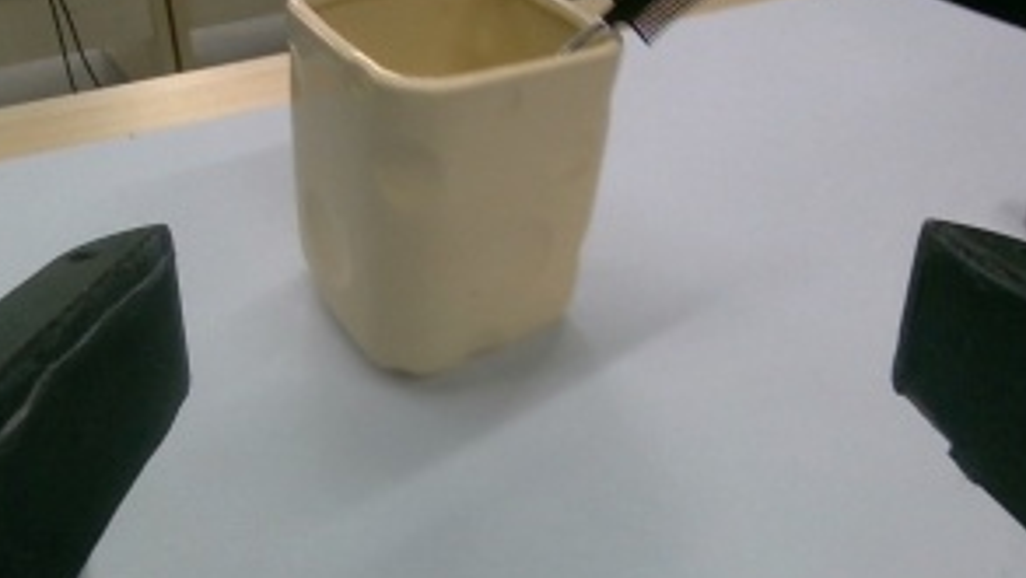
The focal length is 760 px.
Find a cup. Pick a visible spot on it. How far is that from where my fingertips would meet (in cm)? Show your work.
Where the fingertips would meet: pixel (528, 253), depth ≈ 11.4 cm
Cup: pixel (449, 166), depth ≈ 19.7 cm
Ahead = object depth - fingertip depth = 19.7 - 11.4 = 8.3 cm
Right of the fingertips ≈ -1.3 cm
Down from the fingertips ≈ -1.7 cm
Distance = √(ahead² + right² + down²) = √(8.3² + (-1.3)² + (-1.7)²) = 8.6 cm
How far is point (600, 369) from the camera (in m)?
0.260
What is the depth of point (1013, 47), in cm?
52.5
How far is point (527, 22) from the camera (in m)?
0.253
